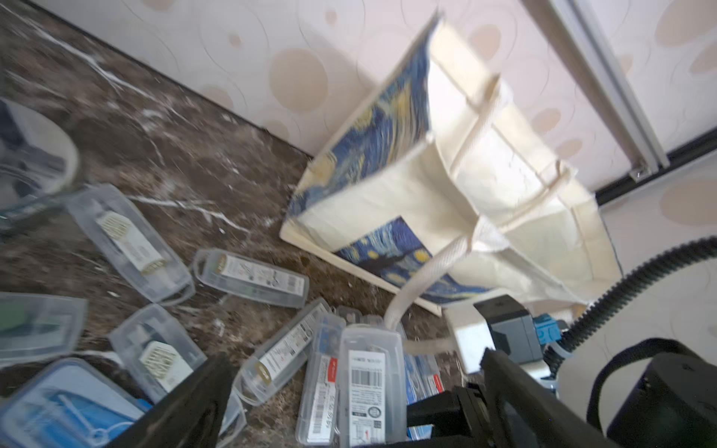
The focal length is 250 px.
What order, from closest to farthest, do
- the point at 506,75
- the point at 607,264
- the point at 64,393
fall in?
the point at 64,393
the point at 607,264
the point at 506,75

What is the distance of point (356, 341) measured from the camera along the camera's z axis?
0.162 metres

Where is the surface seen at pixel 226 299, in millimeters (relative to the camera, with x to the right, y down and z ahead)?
(-152, 83, 293)

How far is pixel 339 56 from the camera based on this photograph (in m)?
0.420

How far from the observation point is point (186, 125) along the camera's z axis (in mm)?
378

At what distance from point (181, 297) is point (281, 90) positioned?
0.360 m

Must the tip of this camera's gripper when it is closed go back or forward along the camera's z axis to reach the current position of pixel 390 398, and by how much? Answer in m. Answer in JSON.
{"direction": "forward", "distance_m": 0.066}

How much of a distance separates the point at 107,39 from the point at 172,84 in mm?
108

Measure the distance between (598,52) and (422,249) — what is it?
0.433m

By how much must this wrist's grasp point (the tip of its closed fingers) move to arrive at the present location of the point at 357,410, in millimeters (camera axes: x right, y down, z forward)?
(1, 63, 67)

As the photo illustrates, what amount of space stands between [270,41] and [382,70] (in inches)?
7.42

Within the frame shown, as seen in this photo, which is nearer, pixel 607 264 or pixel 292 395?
pixel 292 395

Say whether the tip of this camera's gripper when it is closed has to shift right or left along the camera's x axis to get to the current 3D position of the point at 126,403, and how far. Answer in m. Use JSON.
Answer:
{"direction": "left", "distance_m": 0.184}

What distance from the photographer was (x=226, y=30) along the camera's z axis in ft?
1.271

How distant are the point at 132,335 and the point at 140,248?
0.257ft

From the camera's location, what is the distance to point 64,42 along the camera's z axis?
1.078 ft

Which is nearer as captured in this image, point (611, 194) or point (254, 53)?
point (254, 53)

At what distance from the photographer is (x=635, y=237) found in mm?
596

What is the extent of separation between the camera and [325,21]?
1.256ft

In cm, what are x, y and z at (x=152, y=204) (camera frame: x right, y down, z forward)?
(-24.0, -2.1, 29.6)

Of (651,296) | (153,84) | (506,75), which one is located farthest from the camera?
(651,296)

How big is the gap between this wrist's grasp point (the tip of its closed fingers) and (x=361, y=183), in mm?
184

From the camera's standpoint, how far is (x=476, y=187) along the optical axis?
42.1 centimetres

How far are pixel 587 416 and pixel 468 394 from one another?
94 millimetres

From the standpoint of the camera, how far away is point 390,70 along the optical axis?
1.439ft

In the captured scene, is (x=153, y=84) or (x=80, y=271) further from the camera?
(x=153, y=84)

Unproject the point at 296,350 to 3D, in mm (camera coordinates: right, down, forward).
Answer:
(-69, 139, 295)
